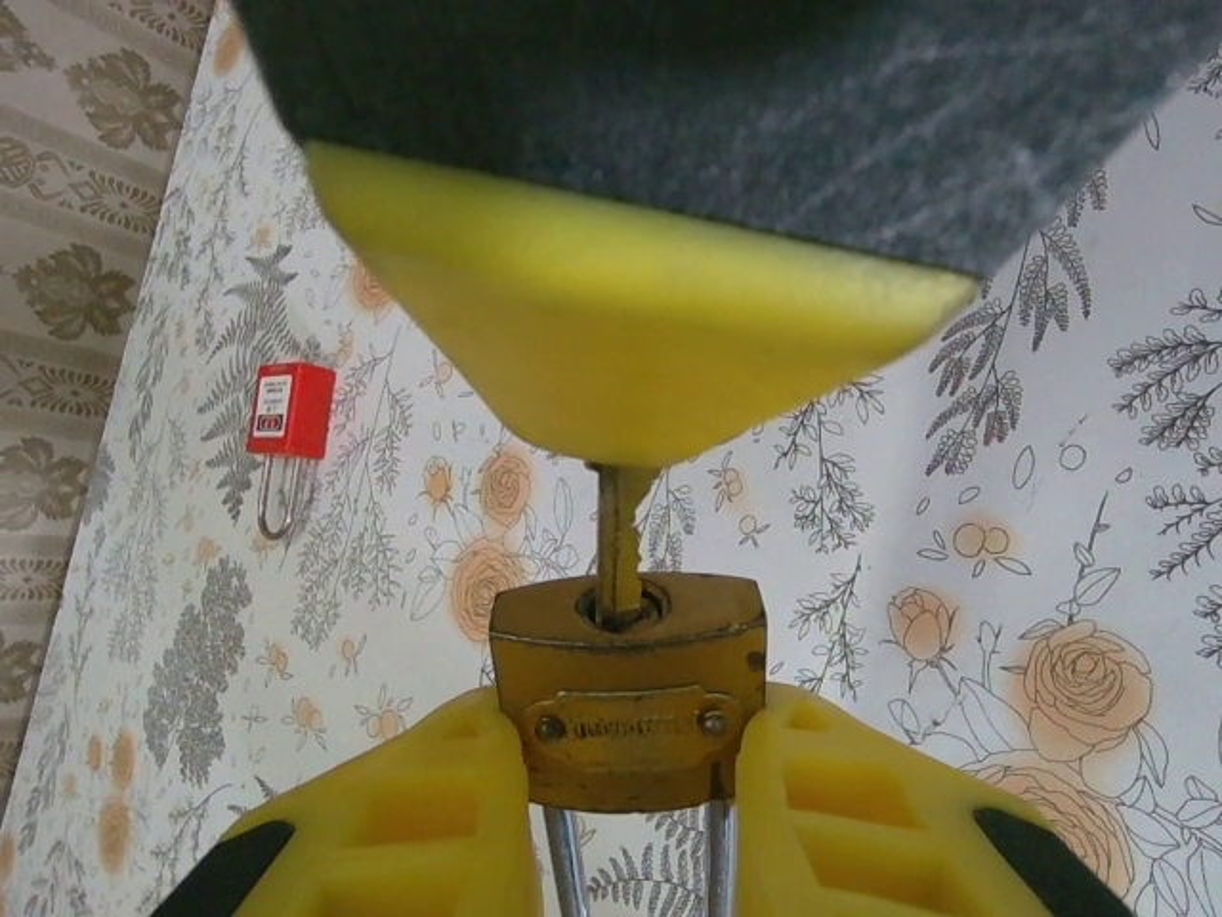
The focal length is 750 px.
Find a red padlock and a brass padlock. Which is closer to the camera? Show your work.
Red padlock: pixel (291, 415), depth ≈ 35.4 cm
Brass padlock: pixel (592, 696), depth ≈ 7.8 cm
Compare the depths: 7.8 < 35.4
Closer to the camera: brass padlock
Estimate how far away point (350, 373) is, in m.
0.364
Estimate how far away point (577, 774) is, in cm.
8.3
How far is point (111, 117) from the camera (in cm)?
52.1
